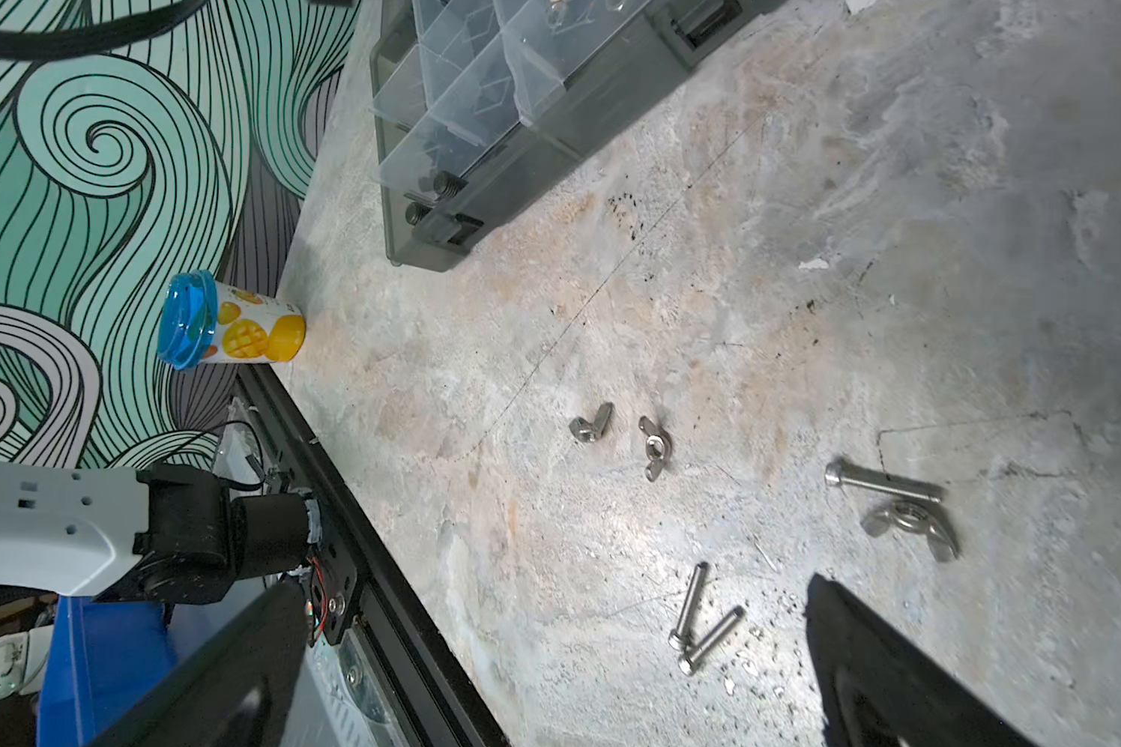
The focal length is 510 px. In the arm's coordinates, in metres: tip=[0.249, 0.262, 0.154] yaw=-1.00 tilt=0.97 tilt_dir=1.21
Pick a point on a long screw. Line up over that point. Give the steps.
Long screw: at (701, 567)
Going straight down, the gripper lands at: (789, 538)
Error right in the image ≈ -0.037 m
Error up in the image ≈ -0.014 m
Image right, in the arm's axes = (cos(yaw), sin(yaw)) = (cos(-1.00), sin(-1.00)) = (0.540, -0.841)
Image up, in the arm's axes = (-sin(yaw), cos(yaw)) = (0.841, 0.540)
Move = error right * image right + error up * image up = -0.037 * (0.540, -0.841) + (-0.014) * (0.841, 0.540) = (-0.032, 0.024) m
Target = tip + move = (0.249, 0.262) + (-0.032, 0.024) = (0.217, 0.286) m
Distance to move = sqrt((-0.032)^2 + 0.024^2) = 0.040 m
Lined up before the move (within 0.02 m)? 0.040 >= 0.02, so no
